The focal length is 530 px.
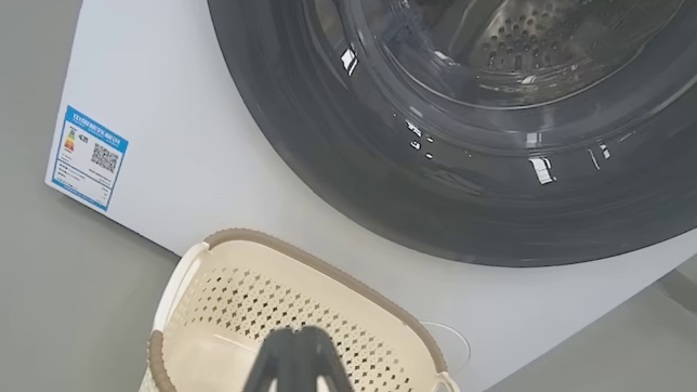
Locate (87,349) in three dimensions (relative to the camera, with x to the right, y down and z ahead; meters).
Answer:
(-0.245, 0.143, 0.468)

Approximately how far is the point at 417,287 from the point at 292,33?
28.7cm

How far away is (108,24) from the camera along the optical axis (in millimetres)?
438

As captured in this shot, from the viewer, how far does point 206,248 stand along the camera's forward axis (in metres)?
0.454

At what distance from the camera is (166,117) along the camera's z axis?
48.1cm

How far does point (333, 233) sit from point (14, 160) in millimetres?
371

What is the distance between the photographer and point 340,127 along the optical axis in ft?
1.392

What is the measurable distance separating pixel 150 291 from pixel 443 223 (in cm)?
32.0

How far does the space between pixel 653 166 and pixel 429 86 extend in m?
0.176

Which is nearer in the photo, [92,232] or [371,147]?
[371,147]

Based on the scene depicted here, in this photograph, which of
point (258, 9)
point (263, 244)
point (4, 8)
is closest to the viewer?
point (258, 9)

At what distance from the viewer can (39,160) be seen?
589mm

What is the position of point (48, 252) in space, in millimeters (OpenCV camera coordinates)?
(-308, 58, 517)

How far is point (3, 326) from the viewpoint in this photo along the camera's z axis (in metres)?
0.442

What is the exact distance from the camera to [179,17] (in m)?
0.425

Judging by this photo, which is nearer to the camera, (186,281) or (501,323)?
(186,281)

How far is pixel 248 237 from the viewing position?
501mm

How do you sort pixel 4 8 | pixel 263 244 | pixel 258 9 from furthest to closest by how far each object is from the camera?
pixel 4 8 → pixel 263 244 → pixel 258 9

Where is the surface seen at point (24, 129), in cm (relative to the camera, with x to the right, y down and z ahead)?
(-38.6, -8.0, 60.9)

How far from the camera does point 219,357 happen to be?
0.540 meters

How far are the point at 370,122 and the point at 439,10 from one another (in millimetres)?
96

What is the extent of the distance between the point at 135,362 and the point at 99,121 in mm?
234
